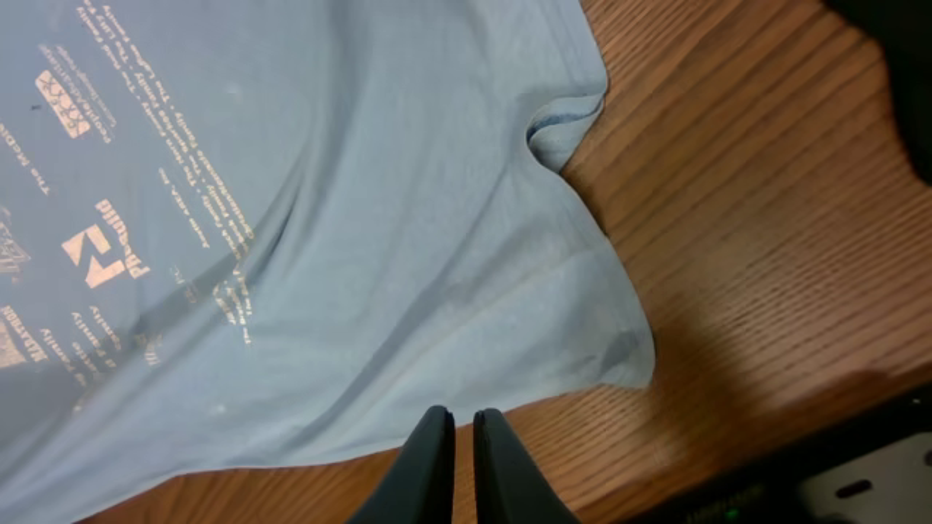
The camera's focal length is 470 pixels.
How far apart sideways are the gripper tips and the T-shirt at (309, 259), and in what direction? 9.4 centimetres left
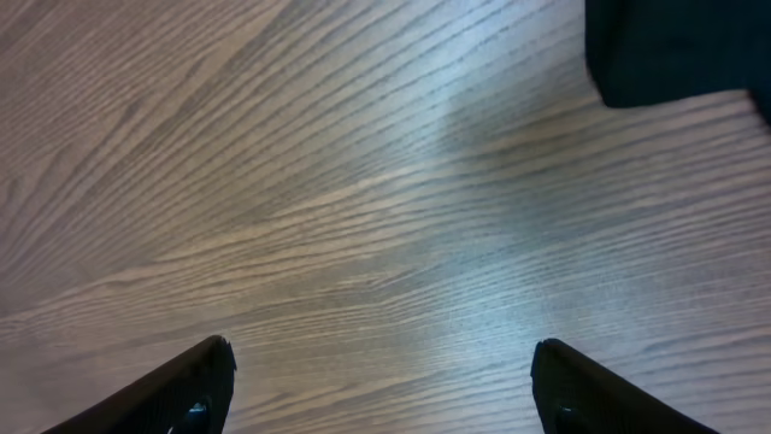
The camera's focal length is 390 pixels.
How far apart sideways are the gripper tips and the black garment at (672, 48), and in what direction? 13.4 centimetres right
